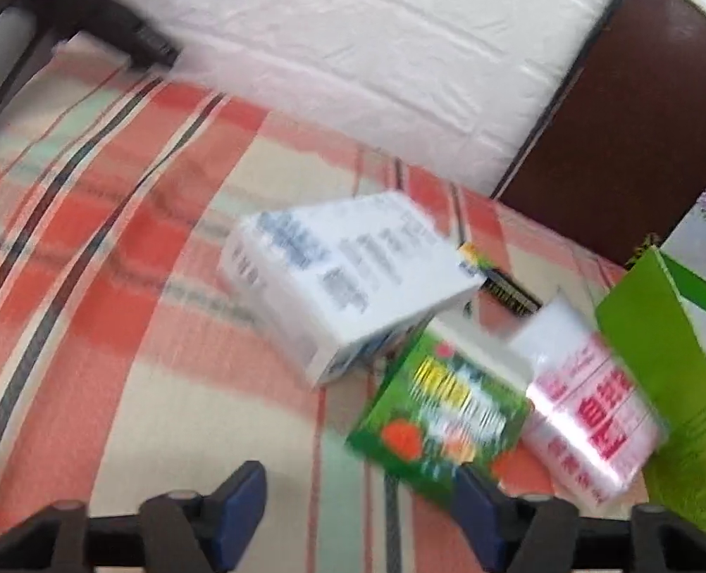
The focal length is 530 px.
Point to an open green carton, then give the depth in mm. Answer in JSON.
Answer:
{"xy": [696, 432], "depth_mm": 231}

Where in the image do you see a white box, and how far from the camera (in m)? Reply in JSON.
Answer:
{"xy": [344, 284], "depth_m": 0.217}

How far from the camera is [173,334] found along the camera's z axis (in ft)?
0.67

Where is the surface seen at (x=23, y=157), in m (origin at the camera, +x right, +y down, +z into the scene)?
(-0.181, -0.077, 0.244)

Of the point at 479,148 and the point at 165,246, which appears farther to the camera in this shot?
the point at 479,148

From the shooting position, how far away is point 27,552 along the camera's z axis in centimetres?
6.9

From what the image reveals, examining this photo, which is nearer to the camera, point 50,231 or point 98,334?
point 98,334

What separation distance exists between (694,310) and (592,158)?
15.5 cm

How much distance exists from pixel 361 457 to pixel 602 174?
13.86 inches

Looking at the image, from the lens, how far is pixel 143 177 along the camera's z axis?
0.26 m

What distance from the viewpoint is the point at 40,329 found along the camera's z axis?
0.560ft

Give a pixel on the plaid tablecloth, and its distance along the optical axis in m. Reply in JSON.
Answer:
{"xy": [20, 319], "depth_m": 0.182}

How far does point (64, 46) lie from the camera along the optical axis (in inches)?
13.79

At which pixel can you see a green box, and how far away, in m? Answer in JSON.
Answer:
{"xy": [442, 418], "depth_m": 0.198}

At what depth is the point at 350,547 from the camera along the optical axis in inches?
6.67

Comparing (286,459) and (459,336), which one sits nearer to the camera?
(286,459)

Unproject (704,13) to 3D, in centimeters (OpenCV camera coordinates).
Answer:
(28.4, -23.7, 31.9)

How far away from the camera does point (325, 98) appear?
413 millimetres

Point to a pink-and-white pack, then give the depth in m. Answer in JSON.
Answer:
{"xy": [590, 418], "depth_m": 0.225}

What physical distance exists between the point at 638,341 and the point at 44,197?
35.8 centimetres

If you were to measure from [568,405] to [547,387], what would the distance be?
1.3 cm

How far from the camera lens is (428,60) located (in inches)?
15.35
